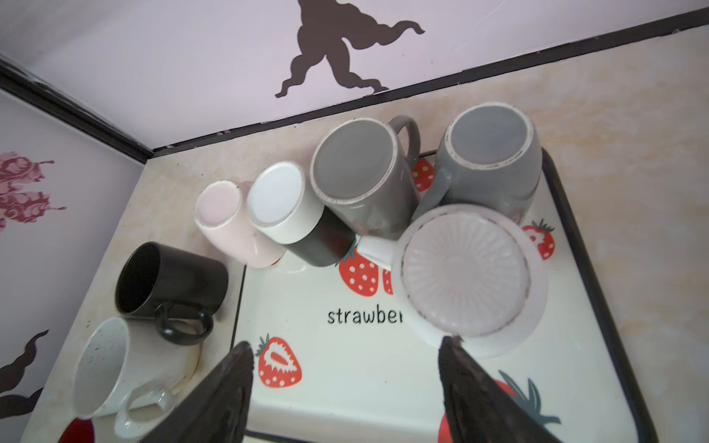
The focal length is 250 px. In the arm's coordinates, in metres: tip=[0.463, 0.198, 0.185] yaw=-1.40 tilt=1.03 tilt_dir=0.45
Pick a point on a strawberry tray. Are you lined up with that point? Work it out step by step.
Strawberry tray: pixel (348, 380)
Spot straight below the gripper: (418, 354)
Gap right in the picture ≈ -0.070 m
Gap up in the picture ≈ -0.020 m
Picture right, in the arm's axes = (cos(yaw), sin(yaw)) = (cos(-1.40), sin(-1.40)) = (0.170, -0.985)
Picture up, in the arm's axes = (-sin(yaw), cos(yaw)) = (0.985, 0.170)
Move = gap right × picture right + gap up × picture up = -0.070 × (0.170, -0.985) + (-0.020) × (0.985, 0.170) = (-0.032, 0.066) m
Goal = tip + move = (0.463, 0.198) + (-0.032, 0.066) = (0.431, 0.264) m
Distance to move = √((-0.032)² + 0.066²) = 0.073 m
Lined up (within 0.02 m)? 0.073 ≥ 0.02, so no
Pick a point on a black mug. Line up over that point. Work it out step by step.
Black mug: pixel (173, 283)
Spot straight below the gripper: (418, 354)
Gap right in the picture ≈ -0.255 m
Gap up in the picture ≈ 0.069 m
Picture right, in the arm's axes = (cos(yaw), sin(yaw)) = (cos(-1.40), sin(-1.40)) = (0.170, -0.985)
Picture up, in the arm's axes = (-sin(yaw), cos(yaw)) = (0.985, 0.170)
Move = gap right × picture right + gap up × picture up = -0.255 × (0.170, -0.985) + 0.069 × (0.985, 0.170) = (0.025, 0.263) m
Goal = tip + move = (0.463, 0.198) + (0.025, 0.263) = (0.488, 0.461) m
Distance to move = √(0.025² + 0.263²) = 0.264 m
Already lined up (within 0.02 m)? 0.264 ≥ 0.02, so no
